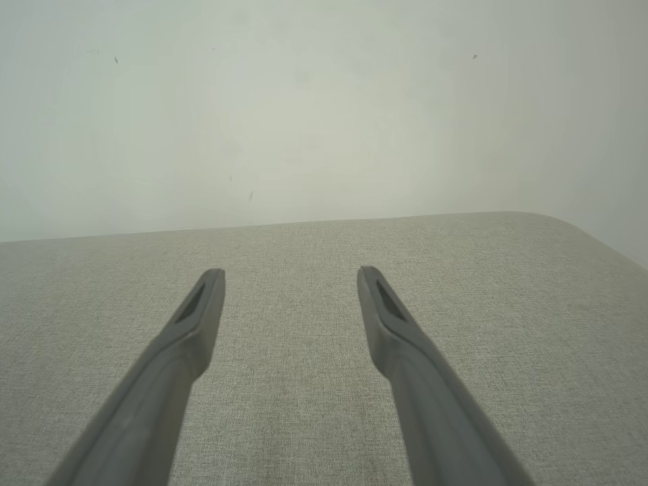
Guess how far the spot at 587,115 is from the lens.
1. 90.7 centimeters 2. 23.2 centimeters 3. 57.6 centimeters 4. 36.5 centimeters
3. 57.6 centimeters
Is the spot at 466,121 farther from the camera than the spot at 643,459, or is it the other way around?
1. the spot at 466,121 2. the spot at 643,459
1. the spot at 466,121
Which object, the spot at 564,138 or the spot at 367,374, has more distance to the camera?
1. the spot at 367,374 2. the spot at 564,138
2. the spot at 564,138
Distance of the spot at 85,184 from camera < 40 centimeters?
1. Yes 2. No
2. No
The spot at 559,138 — depth?
1. 120.3 centimeters 2. 59.2 centimeters
2. 59.2 centimeters
